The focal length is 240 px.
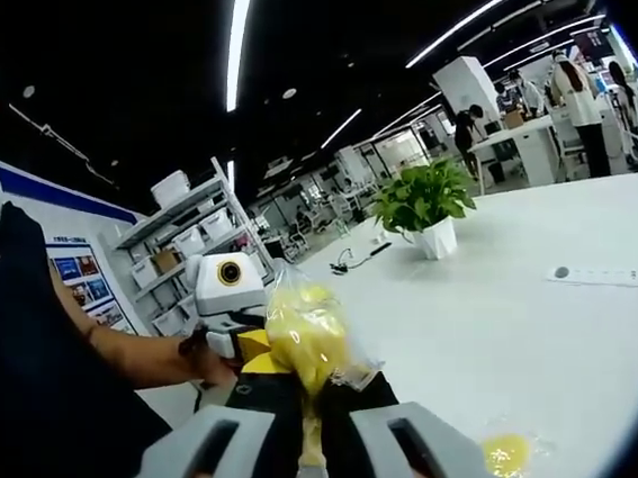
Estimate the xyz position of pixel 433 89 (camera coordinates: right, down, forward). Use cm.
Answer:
(275.6, -357.8, 435.6)

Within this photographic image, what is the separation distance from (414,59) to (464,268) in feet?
13.070

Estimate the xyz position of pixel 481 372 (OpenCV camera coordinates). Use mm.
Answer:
(280, 226, 287)

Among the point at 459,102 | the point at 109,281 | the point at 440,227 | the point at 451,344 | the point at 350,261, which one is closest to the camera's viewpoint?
the point at 451,344

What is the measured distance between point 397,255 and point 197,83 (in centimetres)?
274.3

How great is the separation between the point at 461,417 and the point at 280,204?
560.8 cm

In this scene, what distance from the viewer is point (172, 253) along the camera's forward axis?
6.729 feet

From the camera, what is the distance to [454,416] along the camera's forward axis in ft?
0.798

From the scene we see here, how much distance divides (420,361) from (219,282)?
1.330 ft

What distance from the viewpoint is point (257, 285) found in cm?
25.8

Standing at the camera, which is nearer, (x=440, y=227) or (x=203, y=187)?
(x=440, y=227)

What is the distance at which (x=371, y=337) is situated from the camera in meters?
0.566

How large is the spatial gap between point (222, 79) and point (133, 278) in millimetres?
2589

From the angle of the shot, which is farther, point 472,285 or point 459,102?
point 459,102

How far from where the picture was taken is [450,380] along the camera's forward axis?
1.032ft

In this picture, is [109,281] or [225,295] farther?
[109,281]

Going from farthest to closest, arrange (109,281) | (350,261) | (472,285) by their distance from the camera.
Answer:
(109,281) > (350,261) > (472,285)

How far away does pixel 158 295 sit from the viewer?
2.471 meters

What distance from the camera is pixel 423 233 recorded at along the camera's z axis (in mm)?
711

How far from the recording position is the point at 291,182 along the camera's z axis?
568.8 cm

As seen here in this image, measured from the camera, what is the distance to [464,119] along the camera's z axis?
2.726 meters

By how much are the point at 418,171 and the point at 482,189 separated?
3.287 m

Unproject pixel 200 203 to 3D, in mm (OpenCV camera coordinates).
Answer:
(-1396, -435, 2550)
